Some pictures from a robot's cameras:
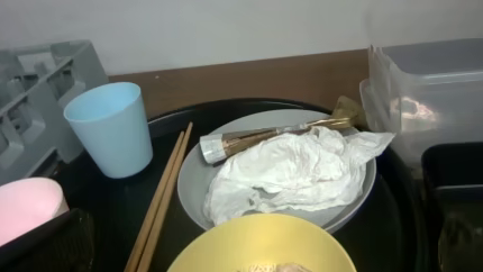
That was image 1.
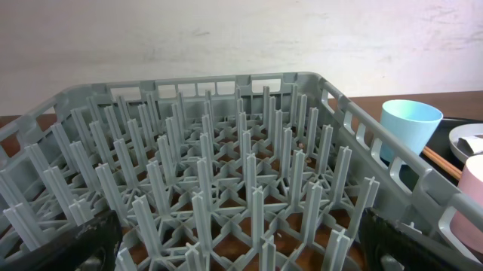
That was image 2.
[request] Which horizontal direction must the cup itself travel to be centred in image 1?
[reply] Right.
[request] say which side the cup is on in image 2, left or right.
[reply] Right.
